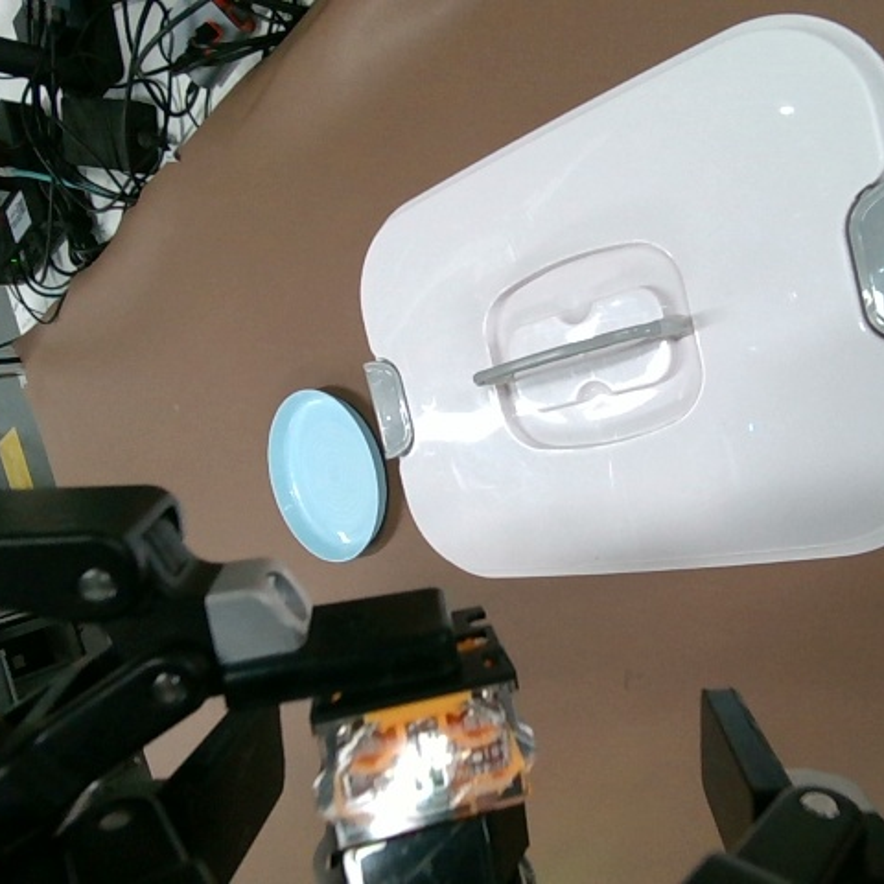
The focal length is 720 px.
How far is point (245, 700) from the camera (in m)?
0.211
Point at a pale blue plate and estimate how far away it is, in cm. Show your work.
Location: (326, 470)
Opposite edges: (318, 391), (337, 561)
Size in the image = √((337 − 318)² + (561 − 391)²) = 171 px
Real size ≈ 18.6 cm
Depth = focal length × real size / size in the image = 720 × 18.6 / 171 = 78.3 cm
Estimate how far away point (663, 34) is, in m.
0.475
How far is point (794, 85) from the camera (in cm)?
29.4
